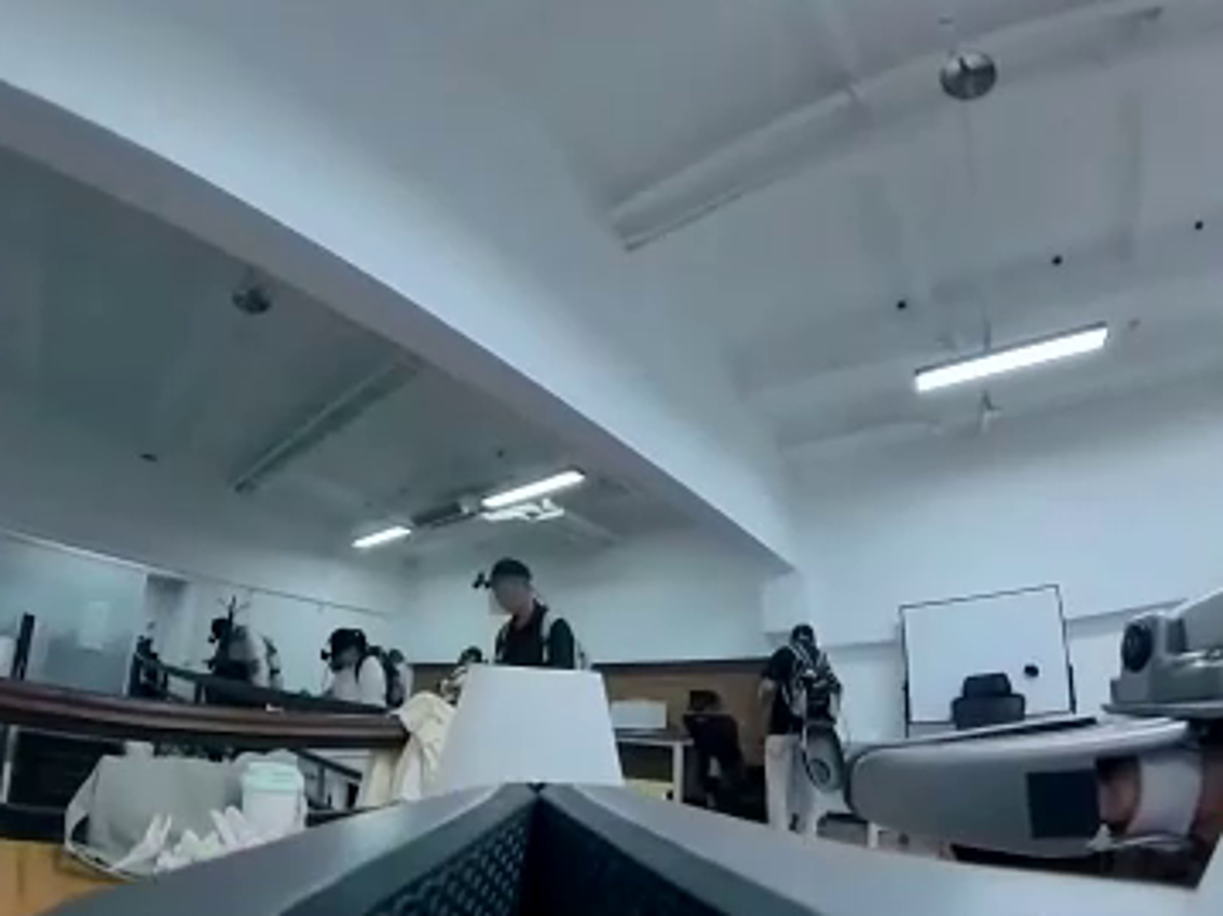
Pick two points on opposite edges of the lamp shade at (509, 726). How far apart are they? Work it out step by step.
Real span ≈ 15.1 cm
Edges: (449, 730), (609, 721)
Span in pixels = √((609 − 449)² + (730 − 721)²) = 160 px
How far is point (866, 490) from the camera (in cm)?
391.9
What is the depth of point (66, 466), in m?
3.61
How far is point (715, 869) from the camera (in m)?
0.07
